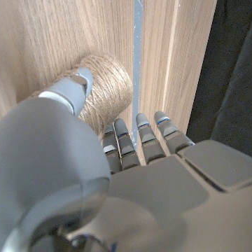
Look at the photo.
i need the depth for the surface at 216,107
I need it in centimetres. 45.7 centimetres
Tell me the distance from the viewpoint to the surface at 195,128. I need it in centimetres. 52.0 centimetres
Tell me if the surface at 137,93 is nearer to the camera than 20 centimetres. no
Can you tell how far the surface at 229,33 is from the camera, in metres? 0.393 metres
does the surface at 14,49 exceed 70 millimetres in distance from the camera yes
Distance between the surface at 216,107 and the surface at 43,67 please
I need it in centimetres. 44.6 centimetres
